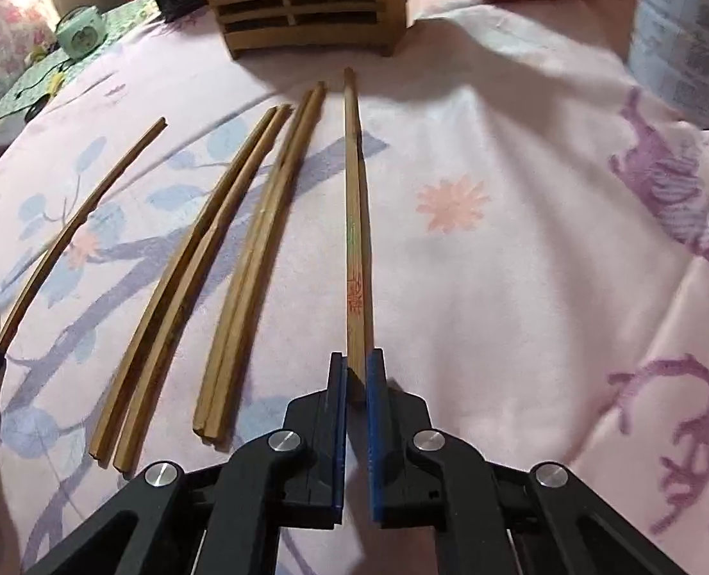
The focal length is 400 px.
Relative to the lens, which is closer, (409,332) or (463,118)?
(409,332)

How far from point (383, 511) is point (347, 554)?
58 mm

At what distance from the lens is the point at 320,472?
0.234 feet

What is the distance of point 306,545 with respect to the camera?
0.105 metres

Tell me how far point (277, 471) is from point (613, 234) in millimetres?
158

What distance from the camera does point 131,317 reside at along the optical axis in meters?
0.160

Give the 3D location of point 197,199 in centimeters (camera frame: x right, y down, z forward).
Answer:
(-8.2, -4.5, 19.2)

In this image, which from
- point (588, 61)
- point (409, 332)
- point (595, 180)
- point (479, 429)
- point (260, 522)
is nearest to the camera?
point (260, 522)

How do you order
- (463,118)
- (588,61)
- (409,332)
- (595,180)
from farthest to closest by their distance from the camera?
(588,61)
(463,118)
(595,180)
(409,332)

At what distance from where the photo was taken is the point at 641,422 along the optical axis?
0.104m

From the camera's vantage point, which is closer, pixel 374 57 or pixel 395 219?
pixel 395 219

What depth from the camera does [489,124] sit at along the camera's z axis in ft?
0.602

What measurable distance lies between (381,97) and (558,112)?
0.105 meters

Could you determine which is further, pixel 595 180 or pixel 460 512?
pixel 595 180

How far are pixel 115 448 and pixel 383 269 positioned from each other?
0.133 metres

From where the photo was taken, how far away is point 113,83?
1.038 feet

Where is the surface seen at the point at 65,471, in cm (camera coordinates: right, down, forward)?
(-12.5, 8.3, 12.4)

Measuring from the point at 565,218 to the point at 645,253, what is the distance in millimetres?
41

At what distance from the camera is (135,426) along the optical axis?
130 millimetres

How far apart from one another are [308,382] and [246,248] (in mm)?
68

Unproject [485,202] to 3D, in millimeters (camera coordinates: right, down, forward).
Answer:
(57, -37, 161)

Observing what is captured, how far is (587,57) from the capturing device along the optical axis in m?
0.216

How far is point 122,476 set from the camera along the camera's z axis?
12.2cm
